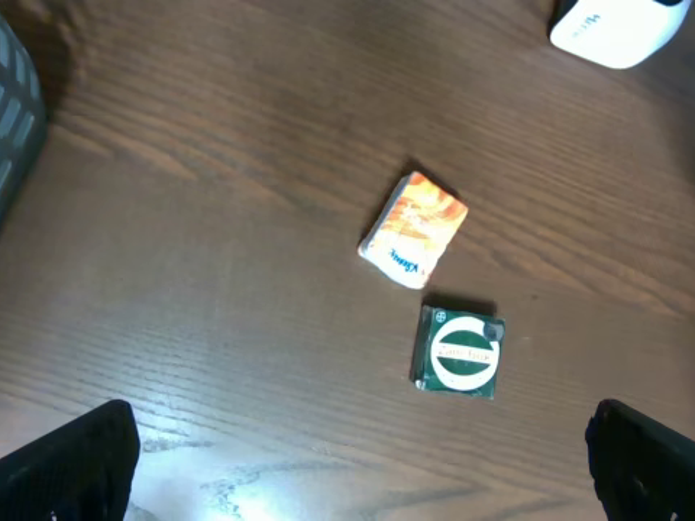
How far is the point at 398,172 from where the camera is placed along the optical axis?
1.230 ft

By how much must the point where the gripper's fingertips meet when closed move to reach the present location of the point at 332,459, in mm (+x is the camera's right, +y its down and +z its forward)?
(-13, 118, 262)

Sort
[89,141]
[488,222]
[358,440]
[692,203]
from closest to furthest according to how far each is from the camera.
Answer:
[89,141]
[358,440]
[488,222]
[692,203]

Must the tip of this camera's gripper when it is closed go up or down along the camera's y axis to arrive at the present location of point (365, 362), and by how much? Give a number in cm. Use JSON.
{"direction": "down", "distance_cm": 4.5}

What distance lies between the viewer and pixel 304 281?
14.08 inches

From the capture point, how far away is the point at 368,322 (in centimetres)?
36.6

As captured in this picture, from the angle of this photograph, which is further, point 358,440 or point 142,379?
point 358,440

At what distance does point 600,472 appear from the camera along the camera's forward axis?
0.088m

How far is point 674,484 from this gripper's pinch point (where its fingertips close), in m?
0.054

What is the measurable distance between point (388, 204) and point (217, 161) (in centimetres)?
13.0

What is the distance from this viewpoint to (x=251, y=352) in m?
0.348

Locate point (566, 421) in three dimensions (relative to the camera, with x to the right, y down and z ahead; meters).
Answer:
(0.189, 0.139, 0.399)

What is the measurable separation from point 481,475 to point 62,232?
14.47 inches

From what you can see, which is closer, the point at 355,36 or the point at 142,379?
the point at 142,379

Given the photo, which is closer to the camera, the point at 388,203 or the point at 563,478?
the point at 388,203

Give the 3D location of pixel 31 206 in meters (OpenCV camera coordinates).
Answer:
(-0.215, -0.037, 0.323)

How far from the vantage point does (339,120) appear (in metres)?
0.367

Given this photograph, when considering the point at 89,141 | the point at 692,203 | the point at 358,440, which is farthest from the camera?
the point at 692,203

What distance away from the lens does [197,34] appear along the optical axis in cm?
34.8

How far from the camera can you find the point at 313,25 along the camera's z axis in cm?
36.5

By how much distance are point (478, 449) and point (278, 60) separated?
348 millimetres

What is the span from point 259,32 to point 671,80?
378mm

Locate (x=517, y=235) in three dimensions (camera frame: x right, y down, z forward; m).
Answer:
(0.144, -0.021, 0.394)

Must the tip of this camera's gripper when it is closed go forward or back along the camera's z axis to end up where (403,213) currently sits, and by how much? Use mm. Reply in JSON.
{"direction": "forward", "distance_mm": 249}

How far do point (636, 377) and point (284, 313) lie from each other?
32.0 cm

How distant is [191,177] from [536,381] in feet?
1.056

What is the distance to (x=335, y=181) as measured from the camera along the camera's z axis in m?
0.364
